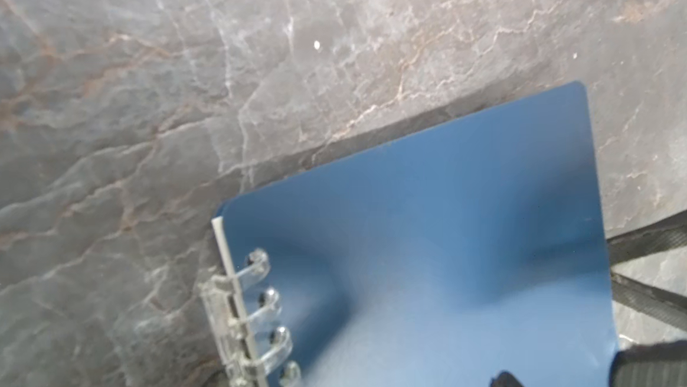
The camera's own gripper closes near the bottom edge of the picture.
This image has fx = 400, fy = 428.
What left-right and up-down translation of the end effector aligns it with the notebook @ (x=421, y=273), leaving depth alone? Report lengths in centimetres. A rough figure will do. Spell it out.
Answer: right two centimetres, up zero centimetres
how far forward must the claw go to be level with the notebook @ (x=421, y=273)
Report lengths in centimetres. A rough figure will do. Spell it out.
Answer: four centimetres
